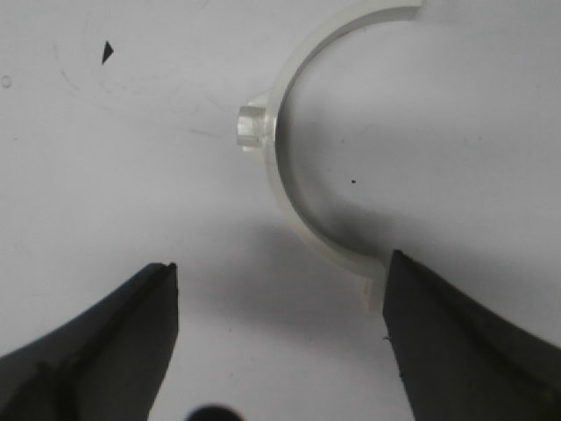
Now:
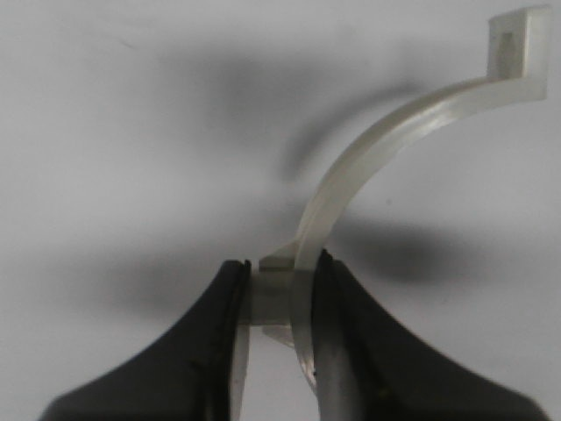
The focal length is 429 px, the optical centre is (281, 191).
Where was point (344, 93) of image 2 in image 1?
out of view
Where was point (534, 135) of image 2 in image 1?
out of view
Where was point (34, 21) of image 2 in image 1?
out of view
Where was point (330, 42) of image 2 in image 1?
out of view
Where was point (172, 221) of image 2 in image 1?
out of view
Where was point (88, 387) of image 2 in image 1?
on the gripper
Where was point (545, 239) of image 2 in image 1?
out of view
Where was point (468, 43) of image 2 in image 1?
out of view
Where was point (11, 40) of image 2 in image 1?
out of view
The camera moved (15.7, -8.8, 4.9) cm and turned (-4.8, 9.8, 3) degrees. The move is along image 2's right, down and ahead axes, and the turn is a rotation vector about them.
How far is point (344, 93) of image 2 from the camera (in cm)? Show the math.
Match in image 1: out of view, so can't triangulate
Depth by eye ≈ 16.6 cm
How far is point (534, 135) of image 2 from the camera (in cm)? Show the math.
Match in image 1: out of view, so can't triangulate
Depth by eye ≈ 17.8 cm
